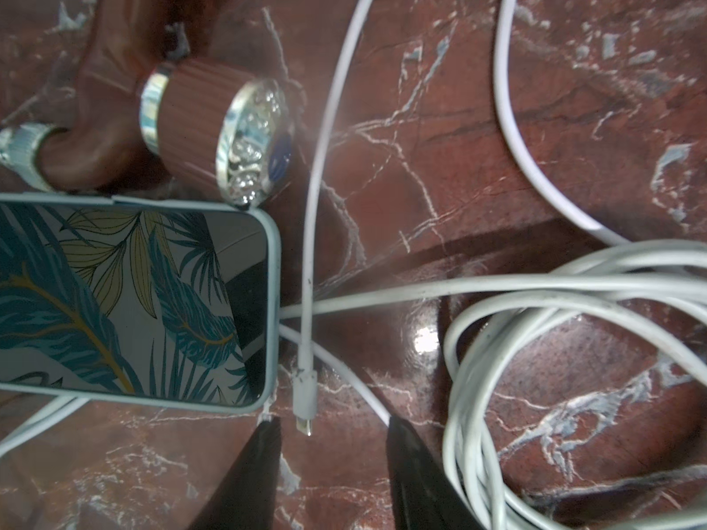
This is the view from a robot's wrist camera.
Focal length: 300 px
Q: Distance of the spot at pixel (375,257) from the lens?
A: 11.9 centimeters from the camera.
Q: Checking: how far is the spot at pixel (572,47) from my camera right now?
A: 10.6 centimeters from the camera.
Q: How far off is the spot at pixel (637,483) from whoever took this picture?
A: About 13.8 centimeters from the camera.
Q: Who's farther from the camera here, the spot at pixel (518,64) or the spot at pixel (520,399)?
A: That would be the spot at pixel (520,399).
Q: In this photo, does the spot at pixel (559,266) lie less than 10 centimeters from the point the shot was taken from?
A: no
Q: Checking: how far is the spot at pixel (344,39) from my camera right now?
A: It's roughly 10.5 centimeters from the lens.
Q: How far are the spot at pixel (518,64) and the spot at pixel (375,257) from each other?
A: I'd say 7.9 centimeters.
